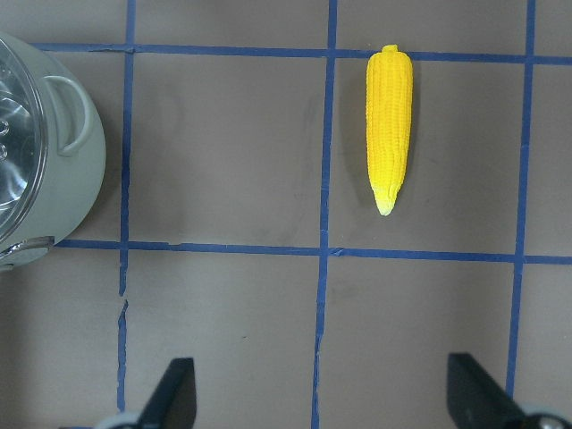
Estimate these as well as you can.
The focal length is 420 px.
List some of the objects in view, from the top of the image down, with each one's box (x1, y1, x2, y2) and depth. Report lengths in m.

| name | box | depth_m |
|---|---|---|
| white pot with lid | [0, 32, 105, 272] | 0.377 |
| yellow toy corn | [366, 45, 413, 215] | 0.452 |

